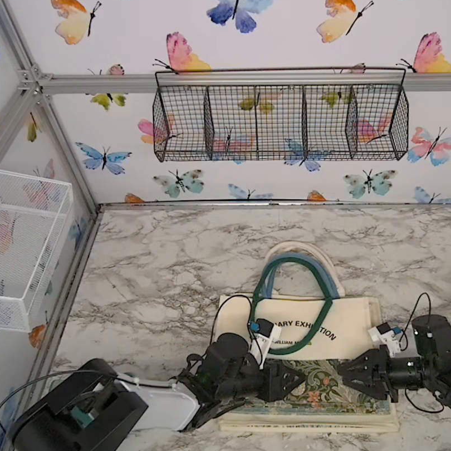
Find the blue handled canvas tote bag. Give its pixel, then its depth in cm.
(271, 278), 103.6 cm
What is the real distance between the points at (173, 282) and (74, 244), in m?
0.35
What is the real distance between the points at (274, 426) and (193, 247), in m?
0.52
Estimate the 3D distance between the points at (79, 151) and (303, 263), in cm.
66.6
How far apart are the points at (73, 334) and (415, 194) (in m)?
1.00
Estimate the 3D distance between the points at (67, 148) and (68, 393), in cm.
80.3
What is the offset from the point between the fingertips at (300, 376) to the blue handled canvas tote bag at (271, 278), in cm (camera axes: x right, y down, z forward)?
-6.0, -18.2, 19.0
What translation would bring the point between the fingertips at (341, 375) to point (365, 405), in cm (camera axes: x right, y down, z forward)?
4.6, 5.5, -1.2
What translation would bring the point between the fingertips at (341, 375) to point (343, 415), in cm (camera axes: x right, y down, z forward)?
0.9, 8.5, 1.9
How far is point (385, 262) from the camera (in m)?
1.11
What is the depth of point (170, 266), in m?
1.11
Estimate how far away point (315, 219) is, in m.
1.23
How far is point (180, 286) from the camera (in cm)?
106.3
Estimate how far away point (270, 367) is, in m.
0.76
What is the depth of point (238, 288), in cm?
106.1
